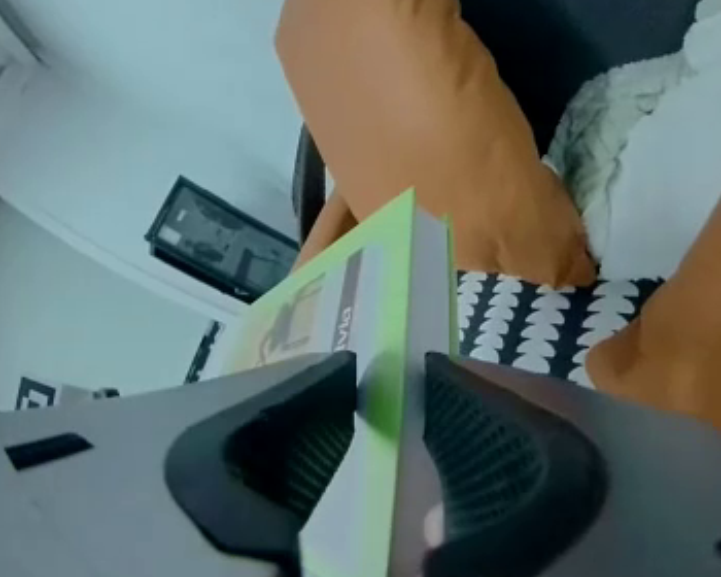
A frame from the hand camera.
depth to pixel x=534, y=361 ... 0.31 metres.
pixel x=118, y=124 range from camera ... 1.78 metres.
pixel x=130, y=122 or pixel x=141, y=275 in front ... Pixel x=130, y=122.
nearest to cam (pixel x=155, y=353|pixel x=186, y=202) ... Pixel x=186, y=202.
